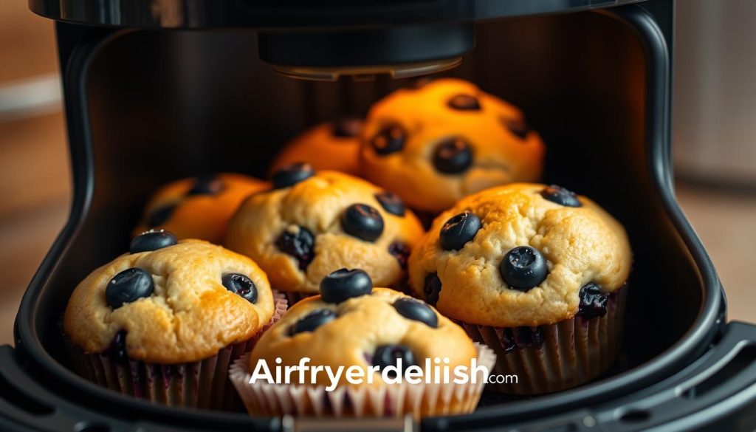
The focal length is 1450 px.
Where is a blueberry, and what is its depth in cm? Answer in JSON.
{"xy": [345, 285], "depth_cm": 39.8}
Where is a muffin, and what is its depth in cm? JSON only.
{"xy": [365, 350], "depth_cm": 38.2}
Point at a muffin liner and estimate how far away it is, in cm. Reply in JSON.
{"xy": [358, 396], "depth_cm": 37.2}
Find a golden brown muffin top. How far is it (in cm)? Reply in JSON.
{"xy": [360, 336], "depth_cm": 38.2}
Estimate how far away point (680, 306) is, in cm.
43.7
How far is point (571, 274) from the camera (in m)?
0.427
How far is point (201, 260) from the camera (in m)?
0.431
